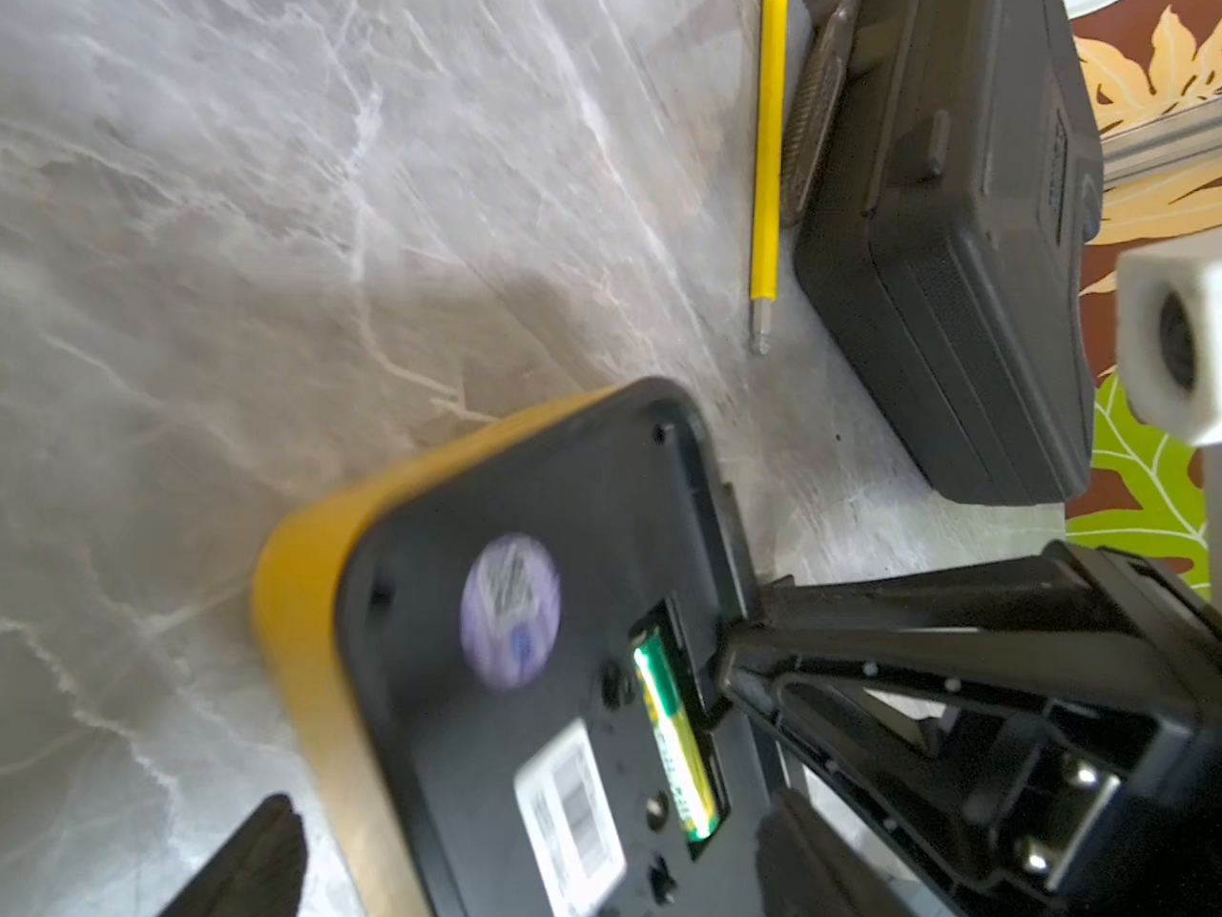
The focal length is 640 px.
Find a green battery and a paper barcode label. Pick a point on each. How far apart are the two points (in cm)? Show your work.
Green battery: pixel (690, 779), depth: about 14.6 cm
Paper barcode label: pixel (563, 802), depth: about 12.2 cm
Difference in the image plane: about 3.1 cm
Depth difference = 14.6 - 12.2 = 2.4 cm
Straight-line distance = sqrt(difference in the image plane^2 + depth difference^2) = sqrt(3.1^2 + 2.4^2) = 3.9 cm
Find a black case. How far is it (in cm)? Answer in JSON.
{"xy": [950, 222], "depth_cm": 22.0}
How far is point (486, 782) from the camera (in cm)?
11.0
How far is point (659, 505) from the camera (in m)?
0.145
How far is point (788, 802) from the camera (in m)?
0.090
